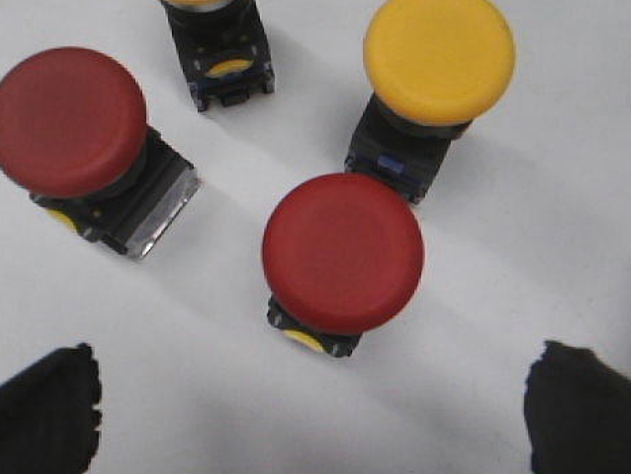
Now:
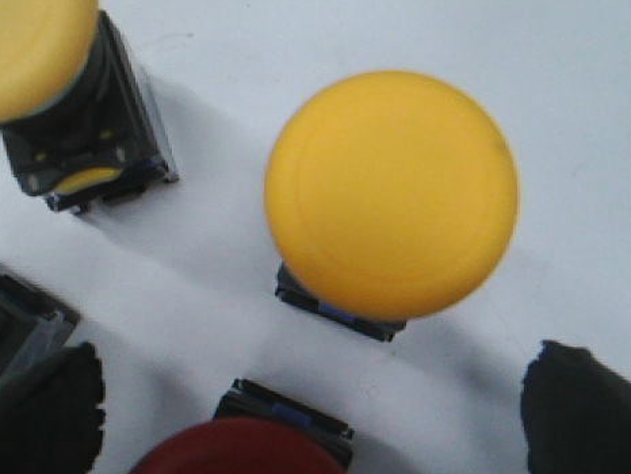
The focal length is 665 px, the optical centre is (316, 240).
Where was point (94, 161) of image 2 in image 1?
[237, 54]
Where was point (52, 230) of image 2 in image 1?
[183, 121]
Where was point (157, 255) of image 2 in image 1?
[257, 142]
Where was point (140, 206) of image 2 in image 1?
[245, 108]
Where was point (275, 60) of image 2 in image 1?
[344, 13]
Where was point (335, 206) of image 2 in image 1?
[407, 54]
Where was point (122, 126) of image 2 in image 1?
[255, 33]
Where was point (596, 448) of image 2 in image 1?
on the gripper
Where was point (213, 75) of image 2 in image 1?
[300, 21]
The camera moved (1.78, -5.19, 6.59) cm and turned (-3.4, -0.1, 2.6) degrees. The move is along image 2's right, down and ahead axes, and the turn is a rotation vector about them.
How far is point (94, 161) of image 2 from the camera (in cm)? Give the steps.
In image 1: (237, 54)
Lens distortion: small
With the camera's turn undone = (237, 54) rotated by (3.4, 0.1, -2.6) degrees = (227, 15)
Parallax in y = 15 - 161 = -146 px
Pixels from centre = 15 - 240 = -225 px
Depth = (focal length * move down - pixels from centre * move ahead) / parallax = (665 * (-5.19) - (-225) * 6.59) / (-146) = (-3451.35 - (-1482.75)) / (-146) = -1968.6 / (-146) = 13.5 cm
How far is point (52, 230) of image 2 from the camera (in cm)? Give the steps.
In image 1: (183, 121)
Lens distortion: small
With the camera's turn undone = (183, 121) rotated by (3.4, 0.1, -2.6) degrees = (176, 86)
Parallax in y = 86 - 230 = -144 px
Pixels from centre = 86 - 240 = -154 px
Depth = (focal length * move down - pixels from centre * move ahead) / parallax = (665 * (-5.19) - (-154) * 6.59) / (-144) = (-3451.35 - (-1014.86)) / (-144) = -2436.49 / (-144) = 16.9 cm
